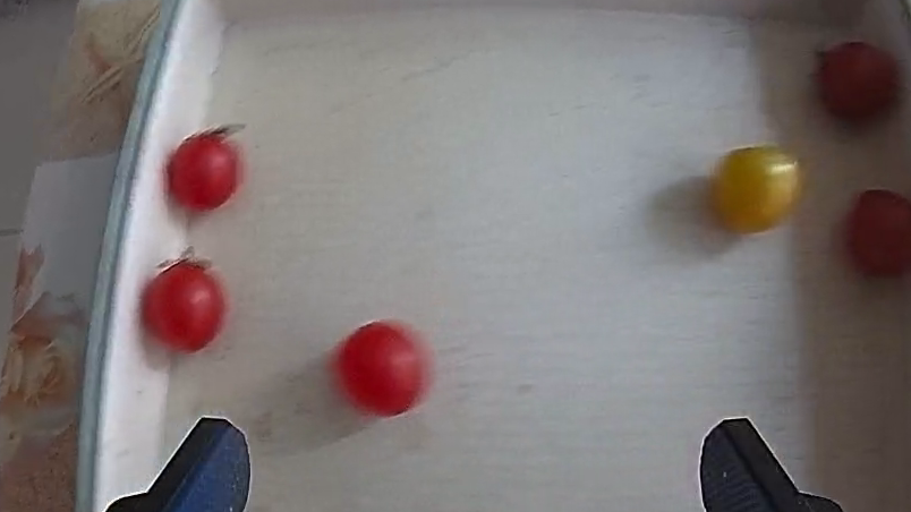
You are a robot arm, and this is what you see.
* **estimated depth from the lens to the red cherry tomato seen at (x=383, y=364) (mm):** 153
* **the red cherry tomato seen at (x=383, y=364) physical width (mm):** 22
